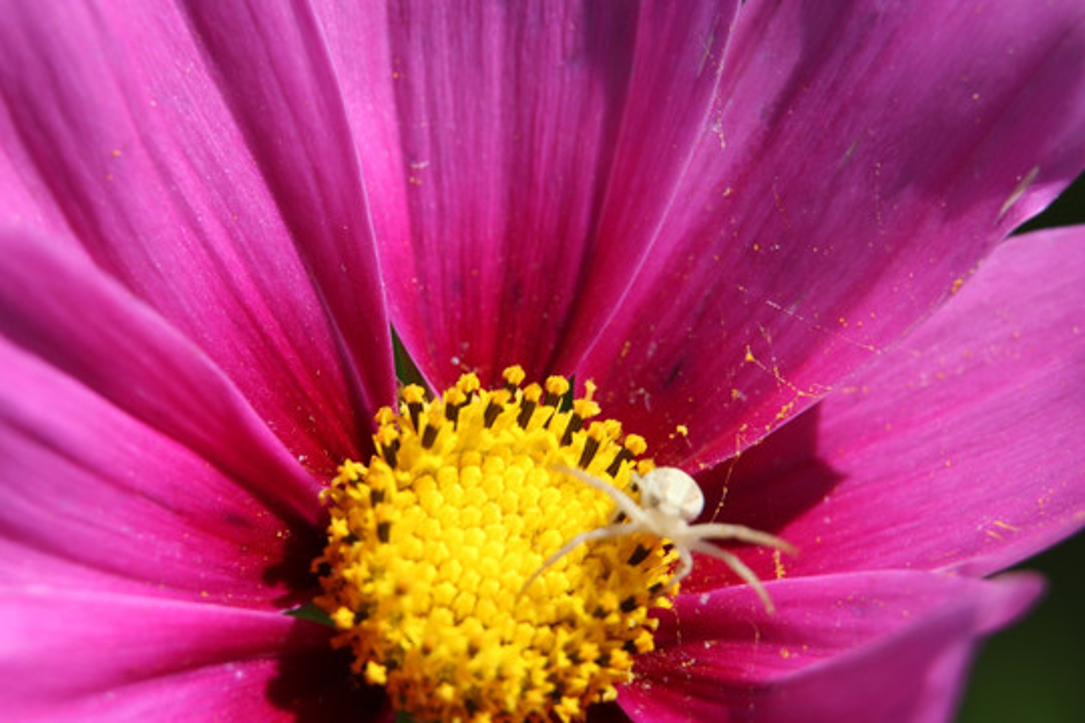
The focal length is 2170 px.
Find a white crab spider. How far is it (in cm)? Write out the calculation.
Location: (670, 525)
Edges: (555, 468), (792, 553)
Span in pixels = √((792 − 555)² + (553 − 468)²) = 252 px
Real span ≈ 1.0 cm
Depth = focal length × real span ÷ span in pixels = 2170 × 1.0 ÷ 252 = 8.6 cm
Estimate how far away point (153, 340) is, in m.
0.077
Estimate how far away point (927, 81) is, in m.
0.090
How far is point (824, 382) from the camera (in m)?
0.092
